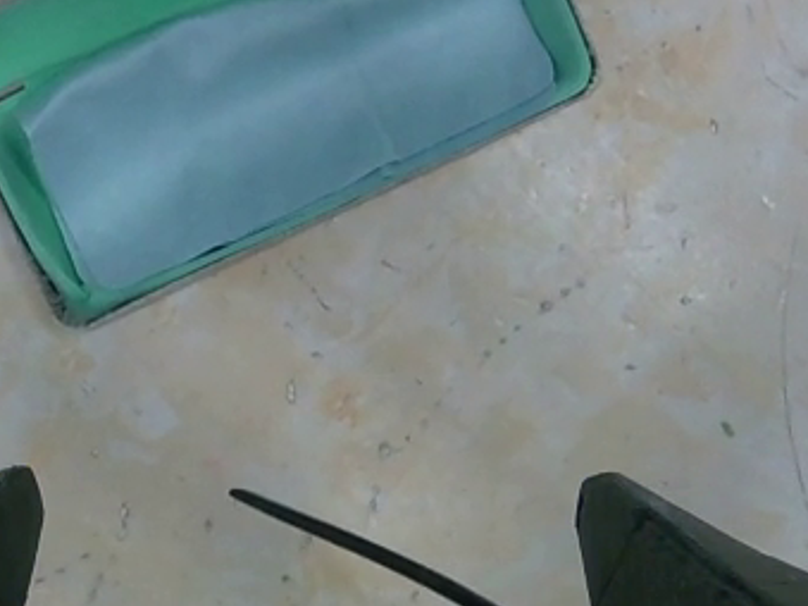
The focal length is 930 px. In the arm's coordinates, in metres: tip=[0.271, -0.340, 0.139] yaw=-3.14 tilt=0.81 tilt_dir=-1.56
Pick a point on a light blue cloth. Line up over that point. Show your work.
Light blue cloth: pixel (253, 108)
Where the gripper would land: (319, 418)
Error right in the picture ≈ -0.018 m
Error up in the picture ≈ 0.086 m
Picture right, in the arm's axes = (cos(yaw), sin(yaw)) = (cos(-3.14), sin(-3.14)) = (-1.000, -0.002)
Picture up, in the arm's axes = (-sin(yaw), cos(yaw)) = (0.002, -1.000)
Move = error right × picture right + error up × picture up = -0.018 × (-1.000, -0.002) + 0.086 × (0.002, -1.000) = (0.018, -0.086) m
New position = tip + move = (0.271, -0.340) + (0.018, -0.086) = (0.289, -0.426) m
Length of the move = √(0.018² + (-0.086)²) = 0.088 m
Lined up before moving (within 0.02 m)? 0.088 ≥ 0.02, so no
